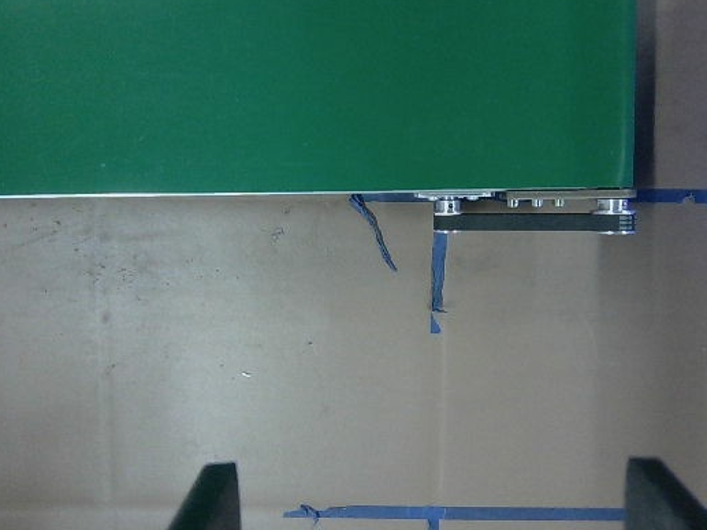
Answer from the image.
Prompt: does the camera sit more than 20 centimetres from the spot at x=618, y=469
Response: yes

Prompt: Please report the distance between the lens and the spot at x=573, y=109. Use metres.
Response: 0.373

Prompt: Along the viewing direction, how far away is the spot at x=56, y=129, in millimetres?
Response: 393

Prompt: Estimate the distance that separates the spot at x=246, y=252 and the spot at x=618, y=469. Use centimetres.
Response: 32.1

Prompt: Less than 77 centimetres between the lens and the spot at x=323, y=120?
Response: yes

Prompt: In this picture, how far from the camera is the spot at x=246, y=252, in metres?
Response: 0.467

